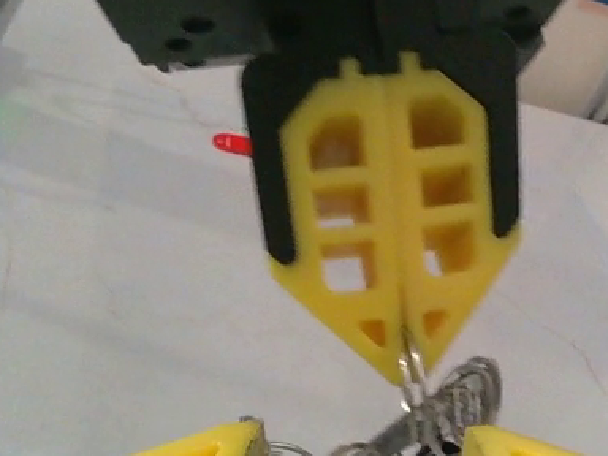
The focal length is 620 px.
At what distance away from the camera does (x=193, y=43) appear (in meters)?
0.14

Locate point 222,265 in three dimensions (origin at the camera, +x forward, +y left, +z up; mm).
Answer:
(377, 48, -22)

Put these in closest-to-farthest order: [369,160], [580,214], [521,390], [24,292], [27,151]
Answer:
1. [369,160]
2. [24,292]
3. [521,390]
4. [27,151]
5. [580,214]

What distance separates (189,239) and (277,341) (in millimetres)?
89

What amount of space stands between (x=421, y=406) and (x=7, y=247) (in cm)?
28.1

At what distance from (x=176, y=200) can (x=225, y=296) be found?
0.09m

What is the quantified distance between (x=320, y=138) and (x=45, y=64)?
44.0cm

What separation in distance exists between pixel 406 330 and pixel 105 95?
0.42 m

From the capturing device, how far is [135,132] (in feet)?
1.50

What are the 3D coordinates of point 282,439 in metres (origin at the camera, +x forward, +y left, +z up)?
(0.296, 0.010, -0.100)

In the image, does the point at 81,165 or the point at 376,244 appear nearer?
the point at 376,244

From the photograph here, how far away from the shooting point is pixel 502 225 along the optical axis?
119 mm

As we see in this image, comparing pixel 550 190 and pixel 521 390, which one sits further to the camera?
pixel 550 190

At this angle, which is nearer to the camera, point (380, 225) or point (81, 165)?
point (380, 225)

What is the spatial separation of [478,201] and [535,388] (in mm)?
296

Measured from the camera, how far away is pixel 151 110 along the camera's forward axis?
48.9 centimetres

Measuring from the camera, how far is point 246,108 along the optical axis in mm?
113

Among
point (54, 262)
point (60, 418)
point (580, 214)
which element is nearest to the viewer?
point (60, 418)

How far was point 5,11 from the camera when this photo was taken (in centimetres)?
53.9

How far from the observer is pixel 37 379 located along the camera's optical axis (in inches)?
11.24

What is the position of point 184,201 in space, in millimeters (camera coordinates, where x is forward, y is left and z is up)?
(413, 77, 17)

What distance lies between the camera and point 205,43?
0.450 feet

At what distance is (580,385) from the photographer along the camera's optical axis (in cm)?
38.5
